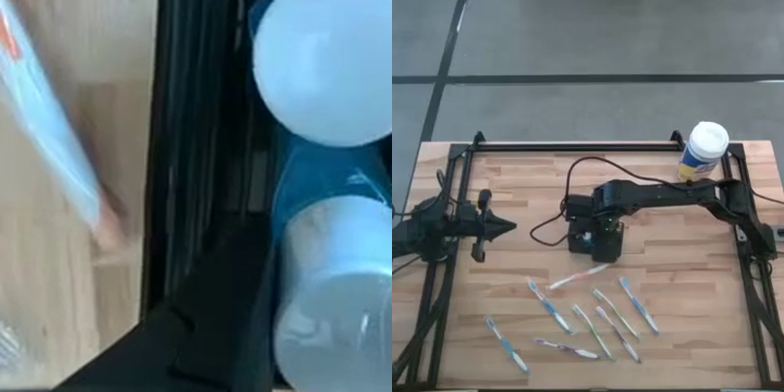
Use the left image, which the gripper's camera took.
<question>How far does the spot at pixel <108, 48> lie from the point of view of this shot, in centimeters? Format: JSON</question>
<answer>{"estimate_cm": 18.5}</answer>
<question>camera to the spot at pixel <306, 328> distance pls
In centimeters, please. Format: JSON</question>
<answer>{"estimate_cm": 8.3}</answer>
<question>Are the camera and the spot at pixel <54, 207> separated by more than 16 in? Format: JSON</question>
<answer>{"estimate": false}</answer>
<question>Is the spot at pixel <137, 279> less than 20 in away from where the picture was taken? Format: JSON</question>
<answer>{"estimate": true}</answer>
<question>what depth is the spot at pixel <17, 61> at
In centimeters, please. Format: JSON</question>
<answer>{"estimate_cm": 18.6}</answer>
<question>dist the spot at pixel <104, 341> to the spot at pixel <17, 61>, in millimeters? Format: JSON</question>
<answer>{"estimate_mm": 88}</answer>
